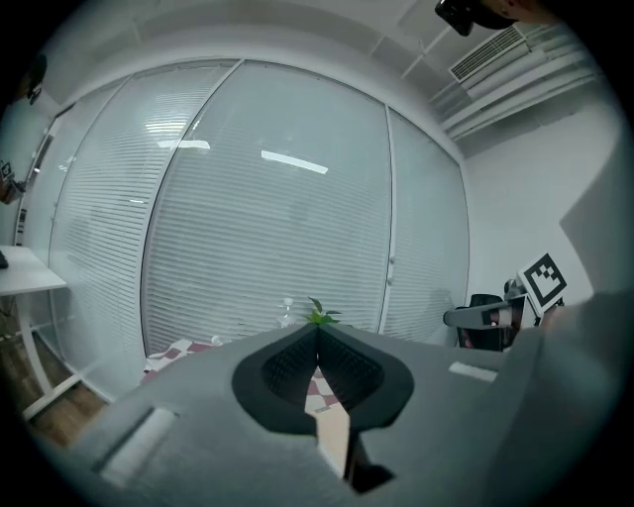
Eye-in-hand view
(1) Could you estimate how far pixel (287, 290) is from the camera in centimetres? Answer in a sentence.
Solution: From where the picture was taken, pixel (287, 290) is about 55.9 centimeters away.
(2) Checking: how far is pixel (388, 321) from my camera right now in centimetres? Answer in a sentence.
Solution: The z-distance from the camera to pixel (388, 321) is 68.7 centimeters.
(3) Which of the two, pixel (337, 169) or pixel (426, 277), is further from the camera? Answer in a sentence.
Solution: Between pixel (337, 169) and pixel (426, 277), the more distant from the lens is pixel (426, 277).
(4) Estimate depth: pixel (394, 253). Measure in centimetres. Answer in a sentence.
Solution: From where the picture was taken, pixel (394, 253) is about 71.6 centimeters away.
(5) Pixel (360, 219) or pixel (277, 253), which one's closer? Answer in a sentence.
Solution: When pixel (277, 253) and pixel (360, 219) are compared by distance to the camera, the closer is pixel (277, 253).
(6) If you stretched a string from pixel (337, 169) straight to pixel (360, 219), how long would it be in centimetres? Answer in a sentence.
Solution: The distance of pixel (337, 169) from pixel (360, 219) is about 25.9 centimeters.
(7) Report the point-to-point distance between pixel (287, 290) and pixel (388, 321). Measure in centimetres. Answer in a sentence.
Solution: The Euclidean distance from pixel (287, 290) to pixel (388, 321) measures 54.2 centimeters.
